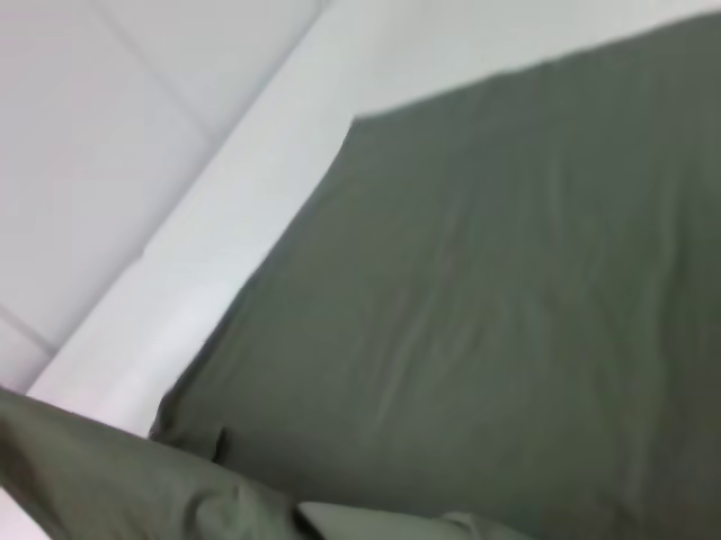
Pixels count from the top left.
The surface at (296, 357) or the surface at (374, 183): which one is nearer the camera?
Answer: The surface at (296, 357)
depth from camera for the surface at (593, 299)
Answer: 40.1 cm
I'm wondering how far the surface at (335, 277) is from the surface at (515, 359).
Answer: 22.3 cm
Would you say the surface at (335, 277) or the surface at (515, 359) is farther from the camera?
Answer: The surface at (335, 277)
